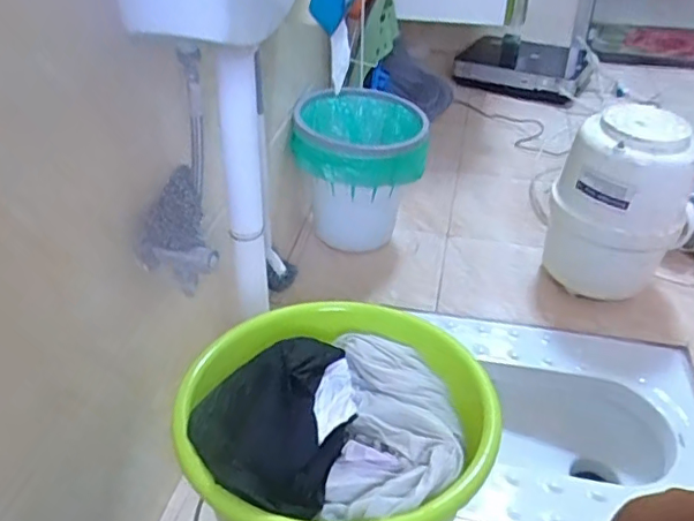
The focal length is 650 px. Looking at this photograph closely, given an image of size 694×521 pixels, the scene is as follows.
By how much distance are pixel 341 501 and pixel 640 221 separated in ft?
2.577

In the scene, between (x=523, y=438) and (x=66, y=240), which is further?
(x=523, y=438)

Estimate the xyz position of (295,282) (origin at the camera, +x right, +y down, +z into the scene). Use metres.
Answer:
(-0.095, 0.042, 1.202)

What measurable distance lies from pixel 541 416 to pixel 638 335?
24.3cm

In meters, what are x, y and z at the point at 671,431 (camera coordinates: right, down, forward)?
(0.518, 0.273, 1.035)

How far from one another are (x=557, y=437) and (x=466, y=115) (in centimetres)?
105.9

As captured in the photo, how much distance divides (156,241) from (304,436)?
28.5 centimetres

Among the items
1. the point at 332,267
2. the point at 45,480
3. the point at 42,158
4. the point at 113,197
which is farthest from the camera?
the point at 332,267

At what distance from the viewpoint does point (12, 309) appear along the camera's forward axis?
20.97 inches

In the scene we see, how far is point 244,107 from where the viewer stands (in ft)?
2.715

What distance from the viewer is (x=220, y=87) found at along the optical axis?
30.95 inches

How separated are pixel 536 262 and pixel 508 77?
81.8 centimetres

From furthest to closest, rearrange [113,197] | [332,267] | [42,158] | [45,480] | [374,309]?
[332,267] → [374,309] → [113,197] → [45,480] → [42,158]

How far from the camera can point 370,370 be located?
2.368 ft

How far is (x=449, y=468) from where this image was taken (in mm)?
580

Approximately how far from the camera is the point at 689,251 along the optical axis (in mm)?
1348

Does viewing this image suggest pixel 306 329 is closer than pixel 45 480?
No

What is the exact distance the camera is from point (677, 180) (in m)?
1.129

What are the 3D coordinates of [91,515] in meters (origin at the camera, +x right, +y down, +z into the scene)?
(-0.284, 0.284, 0.722)

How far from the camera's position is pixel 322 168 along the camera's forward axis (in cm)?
119.1

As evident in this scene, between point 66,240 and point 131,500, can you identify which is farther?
point 131,500

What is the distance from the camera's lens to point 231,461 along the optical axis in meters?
0.571

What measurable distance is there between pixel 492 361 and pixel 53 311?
0.777 m
